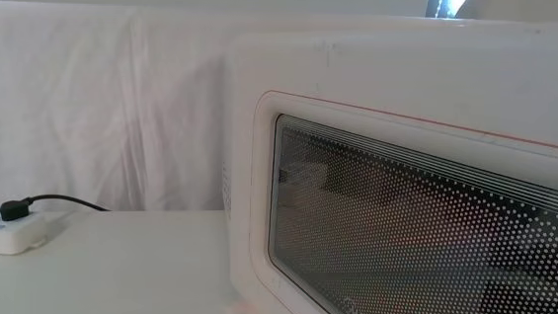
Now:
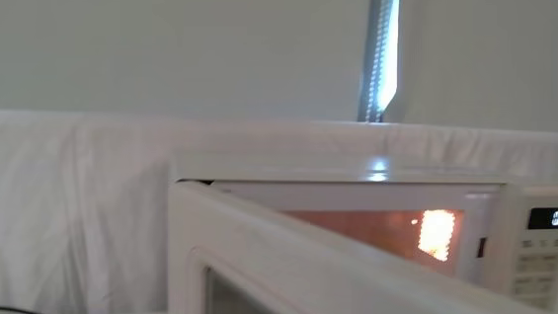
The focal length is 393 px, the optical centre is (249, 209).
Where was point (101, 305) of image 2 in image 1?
[157, 205]
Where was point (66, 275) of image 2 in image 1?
[125, 175]
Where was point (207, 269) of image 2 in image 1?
[277, 116]
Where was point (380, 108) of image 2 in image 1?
[451, 10]
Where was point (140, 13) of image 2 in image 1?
out of view
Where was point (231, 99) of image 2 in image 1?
[287, 2]
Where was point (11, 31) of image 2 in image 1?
out of view
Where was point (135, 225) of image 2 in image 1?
[190, 126]
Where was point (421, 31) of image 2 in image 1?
out of view
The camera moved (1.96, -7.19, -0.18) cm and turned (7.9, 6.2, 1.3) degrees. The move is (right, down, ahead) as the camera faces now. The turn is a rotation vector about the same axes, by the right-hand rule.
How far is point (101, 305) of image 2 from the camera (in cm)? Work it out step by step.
In image 1: (157, 205)
Lens distortion: small
With the camera's turn undone = (157, 205) rotated by (-7.9, -6.2, -1.3) degrees = (110, 263)
Parallax in y = 263 - 305 = -42 px
Pixels from centre = 263 - 209 = 54 px
Depth = (focal length * move down - pixels from centre * move ahead) / parallax = (393 * (-7.19) - 54 * (-0.18)) / (-42) = (-2825.67 - (-9.72)) / (-42) = -2815.95 / (-42) = 67.0 cm
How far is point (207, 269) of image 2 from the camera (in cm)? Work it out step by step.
In image 1: (277, 116)
Lens distortion: small
With the camera's turn undone = (277, 116) rotated by (-7.9, -6.2, -1.3) degrees = (233, 172)
Parallax in y = 172 - 269 = -97 px
Pixels from centre = 172 - 209 = -37 px
Depth = (focal length * move down - pixels from centre * move ahead) / parallax = (393 * (-7.19) - (-37) * (-0.18)) / (-97) = (-2825.67 - 6.66) / (-97) = -2832.33 / (-97) = 29.2 cm
